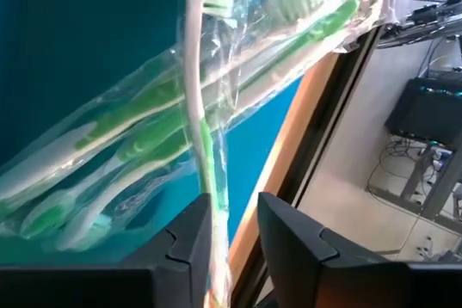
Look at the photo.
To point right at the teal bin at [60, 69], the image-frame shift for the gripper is up.
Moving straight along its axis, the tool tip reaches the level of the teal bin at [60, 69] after 0.9 inches.
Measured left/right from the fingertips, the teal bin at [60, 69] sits 2.9 inches left.
